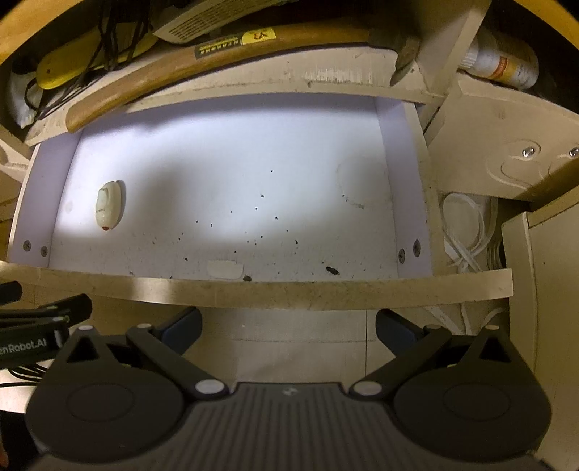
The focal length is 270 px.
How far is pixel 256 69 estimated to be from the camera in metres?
0.150

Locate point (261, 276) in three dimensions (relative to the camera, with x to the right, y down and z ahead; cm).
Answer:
(-2.2, 2.3, 20.7)

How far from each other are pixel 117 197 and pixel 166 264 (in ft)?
0.296

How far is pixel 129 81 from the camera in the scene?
139 mm

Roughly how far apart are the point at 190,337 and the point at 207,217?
0.126 metres

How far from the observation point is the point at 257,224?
21.4 cm

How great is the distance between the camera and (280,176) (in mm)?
220

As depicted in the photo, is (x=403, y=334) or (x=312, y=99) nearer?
(x=403, y=334)

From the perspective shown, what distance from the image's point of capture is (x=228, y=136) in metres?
0.229

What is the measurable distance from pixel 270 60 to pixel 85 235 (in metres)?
0.235

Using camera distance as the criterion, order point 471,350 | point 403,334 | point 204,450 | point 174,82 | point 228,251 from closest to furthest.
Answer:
point 204,450 → point 471,350 → point 403,334 → point 174,82 → point 228,251

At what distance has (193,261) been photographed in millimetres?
210

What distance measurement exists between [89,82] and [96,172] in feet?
0.341

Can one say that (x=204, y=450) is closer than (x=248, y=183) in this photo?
Yes

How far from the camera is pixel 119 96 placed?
14.1 centimetres

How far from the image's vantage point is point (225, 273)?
0.682ft

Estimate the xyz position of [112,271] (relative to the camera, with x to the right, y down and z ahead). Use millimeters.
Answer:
(-164, 23, 212)

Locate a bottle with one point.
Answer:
(502, 62)
